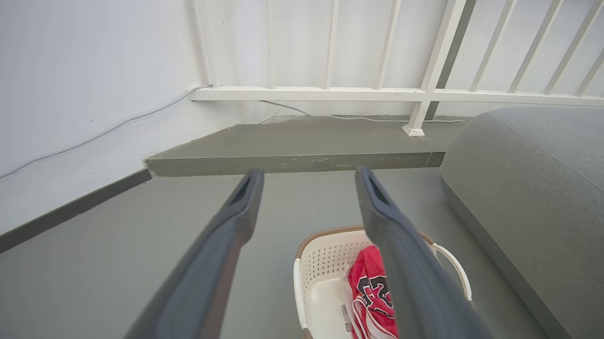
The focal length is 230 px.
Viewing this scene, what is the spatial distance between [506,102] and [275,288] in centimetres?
118.0

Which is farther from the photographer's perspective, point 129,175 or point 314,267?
point 129,175

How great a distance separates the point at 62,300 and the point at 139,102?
51.6 cm

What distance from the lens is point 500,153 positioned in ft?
1.62

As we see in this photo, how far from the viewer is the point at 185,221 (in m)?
0.64

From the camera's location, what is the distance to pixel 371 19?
35.23 inches

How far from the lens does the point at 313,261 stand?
48.3cm

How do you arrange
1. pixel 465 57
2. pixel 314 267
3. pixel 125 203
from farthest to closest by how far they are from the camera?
pixel 465 57
pixel 125 203
pixel 314 267

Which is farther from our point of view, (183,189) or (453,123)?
(453,123)

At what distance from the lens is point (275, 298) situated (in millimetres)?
486

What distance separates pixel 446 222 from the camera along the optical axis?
664 millimetres

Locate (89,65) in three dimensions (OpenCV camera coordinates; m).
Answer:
(-0.518, -0.233, 0.532)

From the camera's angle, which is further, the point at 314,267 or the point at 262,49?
the point at 262,49

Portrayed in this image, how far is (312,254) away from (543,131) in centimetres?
54.8

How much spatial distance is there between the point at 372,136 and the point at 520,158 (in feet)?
1.68

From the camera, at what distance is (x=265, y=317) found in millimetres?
456

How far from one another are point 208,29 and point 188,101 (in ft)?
0.78

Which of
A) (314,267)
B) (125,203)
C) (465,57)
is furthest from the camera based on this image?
(465,57)

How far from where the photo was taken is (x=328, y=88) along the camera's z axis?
809 mm

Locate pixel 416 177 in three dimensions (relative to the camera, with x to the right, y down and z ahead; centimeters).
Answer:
(42.3, 6.2, 82.8)

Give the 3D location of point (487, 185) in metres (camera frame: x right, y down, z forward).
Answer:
(0.434, 0.059, 0.517)

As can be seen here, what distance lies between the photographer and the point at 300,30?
909 mm

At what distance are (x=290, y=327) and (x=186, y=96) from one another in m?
0.72
